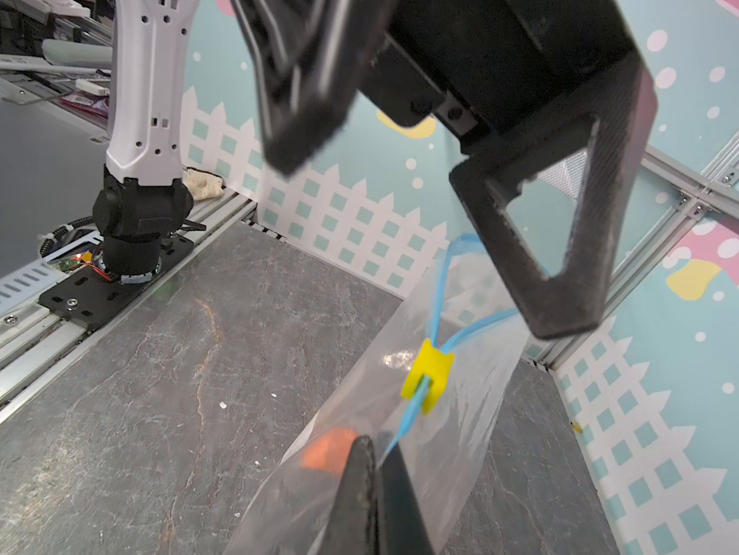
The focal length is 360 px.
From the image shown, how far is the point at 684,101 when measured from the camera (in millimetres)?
567

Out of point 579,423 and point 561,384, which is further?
point 561,384

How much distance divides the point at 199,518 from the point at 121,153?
1.088 ft

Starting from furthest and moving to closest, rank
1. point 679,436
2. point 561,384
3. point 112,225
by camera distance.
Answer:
point 561,384 > point 679,436 > point 112,225

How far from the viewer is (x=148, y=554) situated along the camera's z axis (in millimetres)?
304

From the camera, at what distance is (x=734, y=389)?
0.49 metres

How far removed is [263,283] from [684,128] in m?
0.74

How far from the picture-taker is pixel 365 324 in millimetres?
626

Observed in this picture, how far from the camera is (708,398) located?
0.51 metres

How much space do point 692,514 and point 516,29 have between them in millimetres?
641

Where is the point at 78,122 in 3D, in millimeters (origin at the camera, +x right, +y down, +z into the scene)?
(-561, -281, 690)

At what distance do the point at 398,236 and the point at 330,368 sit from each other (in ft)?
1.06

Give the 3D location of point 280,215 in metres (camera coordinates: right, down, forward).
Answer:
(-0.188, -0.126, 0.766)

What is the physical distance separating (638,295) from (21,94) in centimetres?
122.5

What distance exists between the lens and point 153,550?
1.005 ft

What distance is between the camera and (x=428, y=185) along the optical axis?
690 millimetres

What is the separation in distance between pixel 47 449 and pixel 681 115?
3.021 ft

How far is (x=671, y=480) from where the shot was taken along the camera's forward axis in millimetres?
516

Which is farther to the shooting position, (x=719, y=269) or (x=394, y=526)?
(x=719, y=269)

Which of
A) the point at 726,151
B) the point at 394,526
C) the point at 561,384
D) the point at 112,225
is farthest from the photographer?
the point at 561,384

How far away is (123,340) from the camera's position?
0.42 metres

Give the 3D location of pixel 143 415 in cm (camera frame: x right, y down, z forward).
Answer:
(-22.7, 12.8, 37.5)

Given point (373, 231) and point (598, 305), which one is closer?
point (598, 305)
